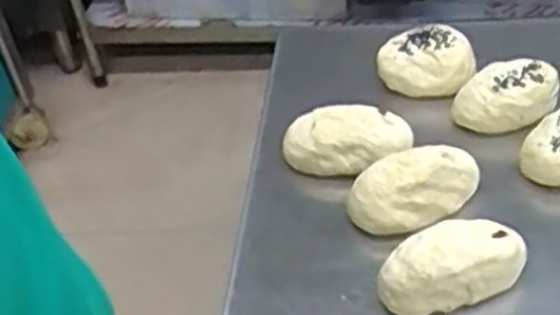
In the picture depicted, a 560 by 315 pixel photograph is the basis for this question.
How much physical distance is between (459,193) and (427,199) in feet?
0.10

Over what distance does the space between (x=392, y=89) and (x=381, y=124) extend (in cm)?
10.2

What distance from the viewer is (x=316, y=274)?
615mm

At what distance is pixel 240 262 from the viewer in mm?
648

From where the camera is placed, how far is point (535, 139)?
660 mm

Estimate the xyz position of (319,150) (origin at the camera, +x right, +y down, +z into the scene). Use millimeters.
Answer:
(33, -6, 696)

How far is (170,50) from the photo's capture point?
2.45 metres

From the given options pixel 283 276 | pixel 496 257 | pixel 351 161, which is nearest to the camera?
pixel 496 257

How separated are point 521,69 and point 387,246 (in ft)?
0.68

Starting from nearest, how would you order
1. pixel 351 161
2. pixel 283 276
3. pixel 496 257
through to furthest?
1. pixel 496 257
2. pixel 283 276
3. pixel 351 161

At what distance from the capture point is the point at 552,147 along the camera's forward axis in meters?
0.65

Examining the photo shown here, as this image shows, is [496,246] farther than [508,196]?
No

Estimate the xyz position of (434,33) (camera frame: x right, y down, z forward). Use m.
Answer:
(0.140, -0.113, 0.756)

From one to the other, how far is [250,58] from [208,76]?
13.5 cm

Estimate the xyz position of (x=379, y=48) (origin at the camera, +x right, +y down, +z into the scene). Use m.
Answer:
(0.093, -0.102, 0.777)

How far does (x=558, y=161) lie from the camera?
2.096 ft

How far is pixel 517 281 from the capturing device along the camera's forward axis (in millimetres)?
582

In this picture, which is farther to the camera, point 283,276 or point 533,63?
point 533,63

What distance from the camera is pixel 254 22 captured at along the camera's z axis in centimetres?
243.5

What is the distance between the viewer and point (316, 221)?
0.67m

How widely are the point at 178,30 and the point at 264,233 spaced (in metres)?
1.89
